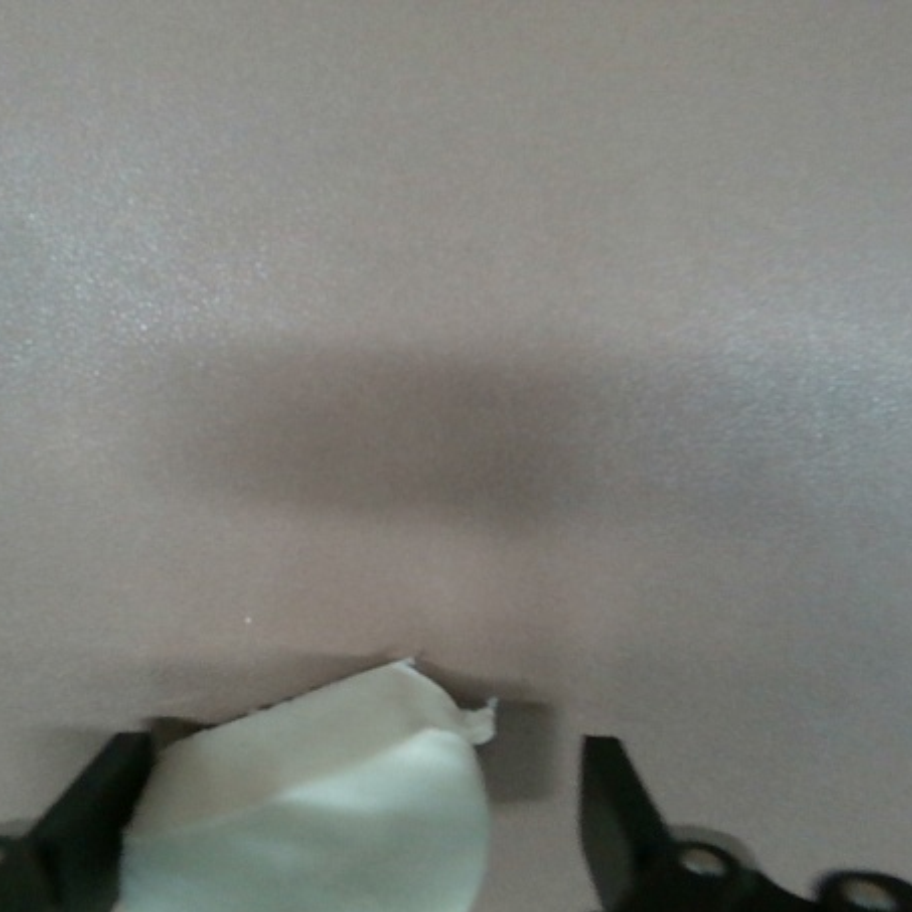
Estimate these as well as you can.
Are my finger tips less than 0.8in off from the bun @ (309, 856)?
no
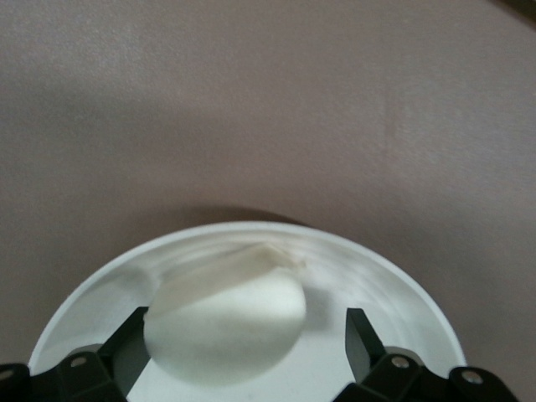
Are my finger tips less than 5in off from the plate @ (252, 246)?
yes
